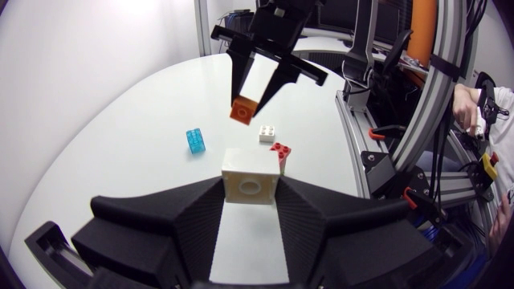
Input: If the arm drove the camera straight at either of the orange brick at (243,105) or the blue brick at (195,140) at the same speed, which would leave more time to stop before impact?
Output: The blue brick.
Input: A robot ignoring depth compares the image sizes of the white duplo block at (250,168) and the blue brick at (195,140). Would it underestimate or overestimate the true size of the white duplo block at (250,168) relative to the blue brick at (195,140)?
Output: Overestimate.
